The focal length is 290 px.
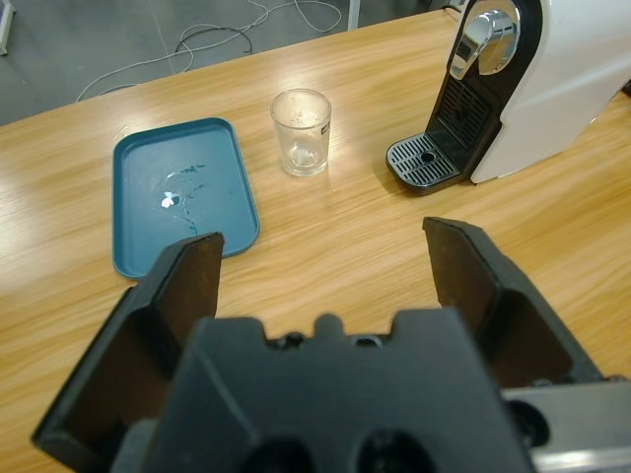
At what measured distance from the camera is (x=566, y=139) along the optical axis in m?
0.389

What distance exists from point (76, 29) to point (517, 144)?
2.938m

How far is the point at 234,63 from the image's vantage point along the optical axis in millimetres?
518

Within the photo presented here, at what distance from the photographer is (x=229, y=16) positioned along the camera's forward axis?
78.14 inches

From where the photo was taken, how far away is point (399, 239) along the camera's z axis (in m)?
0.361

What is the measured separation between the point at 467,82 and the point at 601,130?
0.319m

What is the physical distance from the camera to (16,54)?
1870 mm

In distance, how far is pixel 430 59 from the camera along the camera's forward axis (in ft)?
1.734

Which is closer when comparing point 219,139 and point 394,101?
point 219,139

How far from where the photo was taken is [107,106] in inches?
18.30

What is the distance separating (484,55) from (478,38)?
0.018 metres

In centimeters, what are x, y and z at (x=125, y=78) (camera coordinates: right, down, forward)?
(-115.0, -103.8, 169.2)

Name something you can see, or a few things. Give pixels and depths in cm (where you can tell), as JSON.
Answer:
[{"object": "tray", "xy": [182, 192], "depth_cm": 39.0}, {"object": "glass", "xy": [301, 131]}]

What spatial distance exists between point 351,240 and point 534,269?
217 millimetres

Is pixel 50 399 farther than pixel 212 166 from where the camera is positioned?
No

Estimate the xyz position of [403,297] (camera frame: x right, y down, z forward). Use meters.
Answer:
(0.092, 0.047, 0.328)

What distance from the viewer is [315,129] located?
13.31 inches

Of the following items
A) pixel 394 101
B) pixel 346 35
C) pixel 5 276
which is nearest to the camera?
pixel 5 276
